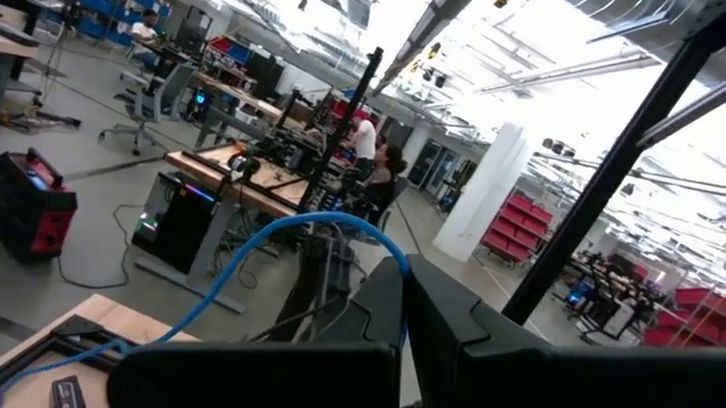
What is the distance between the camera and the surface at (430, 81)?
Answer: Approximately 5.07 metres
At what distance from the camera does the surface at (62, 162) appear?
Answer: Approximately 2.85 metres
Is the camera more than 3.4 metres away from the surface at (454, 84)? Yes or no?
Answer: Yes
Tell me how far into the scene the surface at (158, 197) sits, measured from the camera.
Answer: Approximately 2.35 metres
